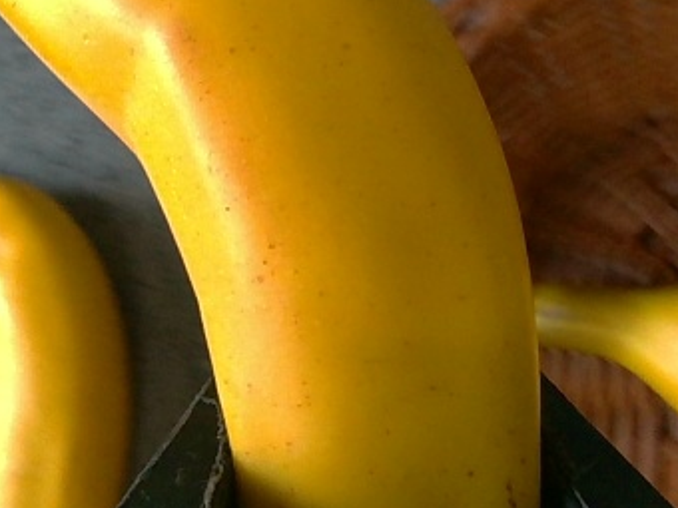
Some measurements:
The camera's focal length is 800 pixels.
farther from viewpoint the spot at pixel (665, 162) vs the spot at pixel (523, 467) = The spot at pixel (665, 162)
real distance the spot at pixel (453, 216) to the spot at pixel (4, 86) = 257 mm
Euclidean distance the spot at pixel (210, 108) to the spot at pixel (665, 162) = 164 mm
distance camera to the spot at pixel (4, 86) = 287 mm
closest between the spot at pixel (210, 108) and the spot at pixel (657, 18) = The spot at pixel (210, 108)
depth of the spot at pixel (453, 216) = 77 mm
distance from camera to the spot at pixel (559, 291) = 196 mm
